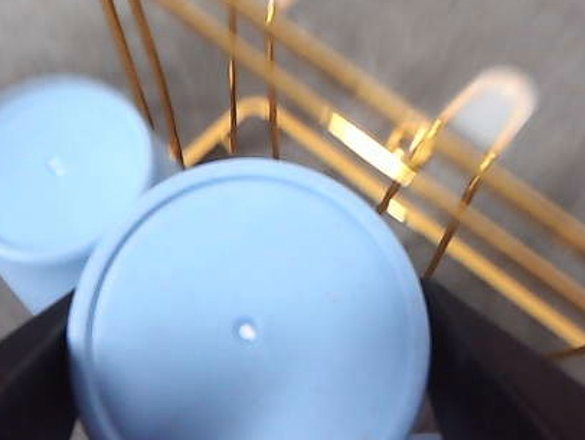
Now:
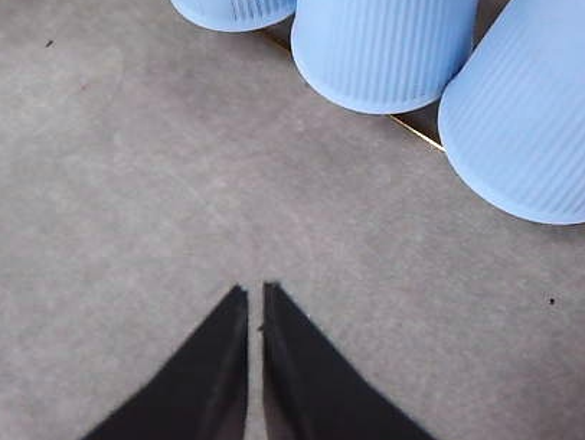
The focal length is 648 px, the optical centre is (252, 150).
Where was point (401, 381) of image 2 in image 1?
out of view
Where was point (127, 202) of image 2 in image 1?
out of view
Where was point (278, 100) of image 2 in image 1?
hidden
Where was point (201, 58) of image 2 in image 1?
hidden
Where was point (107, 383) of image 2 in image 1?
out of view
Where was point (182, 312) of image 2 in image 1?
out of view
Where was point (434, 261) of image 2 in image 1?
out of view
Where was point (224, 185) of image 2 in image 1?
out of view
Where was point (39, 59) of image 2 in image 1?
out of view
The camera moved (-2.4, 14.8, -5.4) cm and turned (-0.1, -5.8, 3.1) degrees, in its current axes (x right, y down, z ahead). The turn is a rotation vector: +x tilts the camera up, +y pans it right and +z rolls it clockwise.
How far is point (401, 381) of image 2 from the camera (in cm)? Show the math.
Match in image 1: out of view, so can't triangulate
Depth ≈ 27.2 cm
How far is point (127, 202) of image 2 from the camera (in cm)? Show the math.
Match in image 1: out of view, so can't triangulate
Depth ≈ 33.2 cm
